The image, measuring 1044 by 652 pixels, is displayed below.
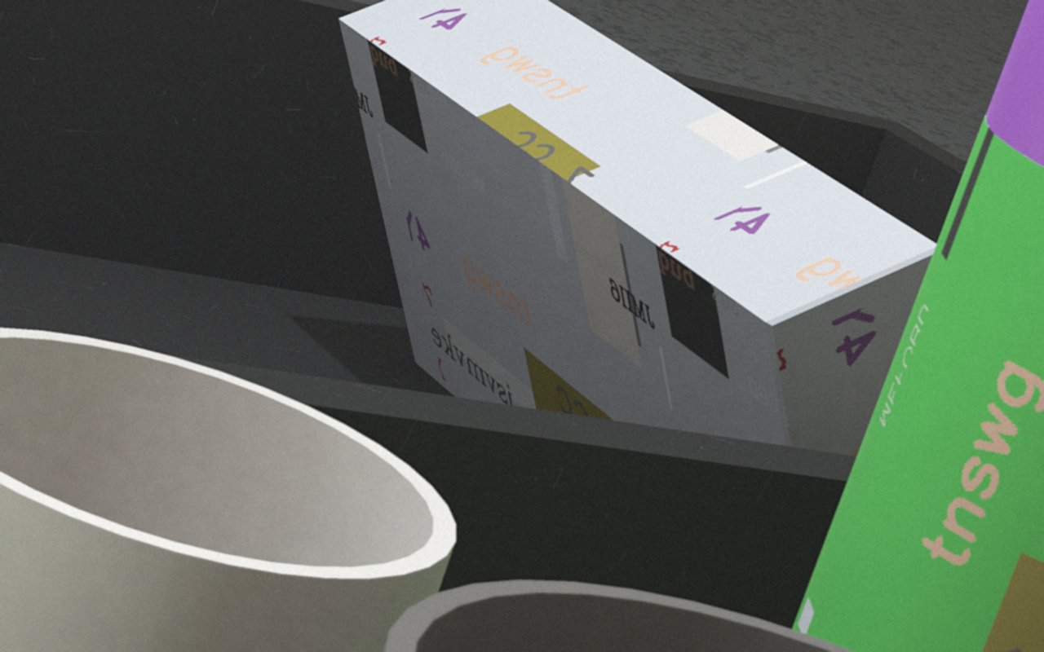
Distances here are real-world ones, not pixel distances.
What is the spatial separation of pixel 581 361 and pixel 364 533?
0.256m

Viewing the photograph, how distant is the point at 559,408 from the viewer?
2.369 feet

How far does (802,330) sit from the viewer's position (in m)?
0.611

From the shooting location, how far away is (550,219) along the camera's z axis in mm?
683

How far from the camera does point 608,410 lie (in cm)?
69.6

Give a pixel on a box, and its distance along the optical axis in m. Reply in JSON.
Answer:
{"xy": [617, 234], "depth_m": 0.654}

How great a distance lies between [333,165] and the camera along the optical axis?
817mm

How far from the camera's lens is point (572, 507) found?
521 mm

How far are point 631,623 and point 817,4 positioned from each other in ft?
4.319

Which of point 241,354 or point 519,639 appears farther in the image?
point 241,354

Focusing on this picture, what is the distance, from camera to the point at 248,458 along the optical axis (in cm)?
45.6

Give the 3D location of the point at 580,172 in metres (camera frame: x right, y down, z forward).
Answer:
(0.012, -0.031, 0.669)

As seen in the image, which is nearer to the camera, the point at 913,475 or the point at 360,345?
the point at 913,475

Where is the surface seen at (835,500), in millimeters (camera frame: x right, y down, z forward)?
(52, 29, 547)

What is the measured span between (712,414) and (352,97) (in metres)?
0.197

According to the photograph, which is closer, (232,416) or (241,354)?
(232,416)

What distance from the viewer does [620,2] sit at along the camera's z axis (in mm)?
1459

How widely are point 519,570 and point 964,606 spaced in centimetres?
10.2
